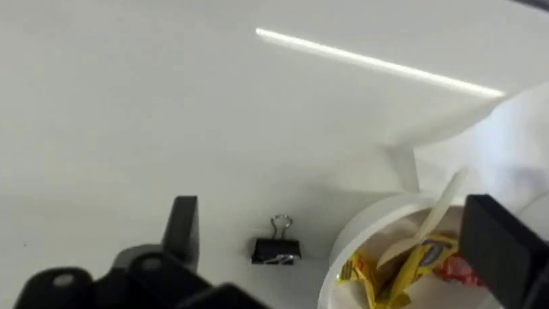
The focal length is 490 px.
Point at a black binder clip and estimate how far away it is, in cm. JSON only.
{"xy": [278, 250], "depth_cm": 35.2}
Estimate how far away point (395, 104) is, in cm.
33.0
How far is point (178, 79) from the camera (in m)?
0.297
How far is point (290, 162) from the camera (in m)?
0.335
